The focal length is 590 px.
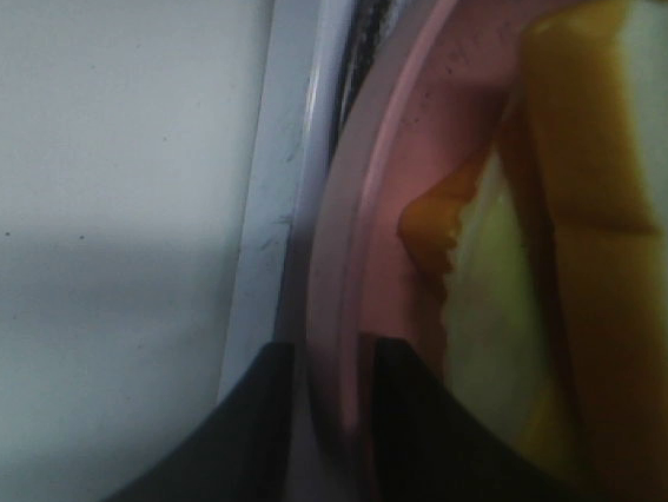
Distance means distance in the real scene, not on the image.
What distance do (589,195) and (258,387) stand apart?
0.227 feet

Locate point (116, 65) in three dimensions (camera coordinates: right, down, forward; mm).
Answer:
(-56, -48, 152)

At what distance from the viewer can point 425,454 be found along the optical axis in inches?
3.10

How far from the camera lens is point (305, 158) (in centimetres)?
13.2

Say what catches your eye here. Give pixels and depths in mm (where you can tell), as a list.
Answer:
- pink plate [344,242]
- sandwich [581,266]: 115 mm

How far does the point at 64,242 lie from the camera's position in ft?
0.50

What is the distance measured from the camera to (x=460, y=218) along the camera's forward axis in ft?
0.37

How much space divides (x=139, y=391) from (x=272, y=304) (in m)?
0.06

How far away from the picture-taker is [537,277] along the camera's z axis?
12.2 centimetres

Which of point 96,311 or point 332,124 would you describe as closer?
point 332,124

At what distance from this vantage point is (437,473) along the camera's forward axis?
0.07m

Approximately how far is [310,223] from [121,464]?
0.09 m

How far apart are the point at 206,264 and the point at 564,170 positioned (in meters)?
0.10

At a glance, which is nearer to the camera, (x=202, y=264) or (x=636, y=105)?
(x=636, y=105)

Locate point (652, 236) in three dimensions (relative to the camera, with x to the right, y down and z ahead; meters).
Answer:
(0.057, -0.003, 0.107)

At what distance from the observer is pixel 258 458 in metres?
0.08

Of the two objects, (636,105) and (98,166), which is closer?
(636,105)

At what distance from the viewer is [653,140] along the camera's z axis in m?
0.10
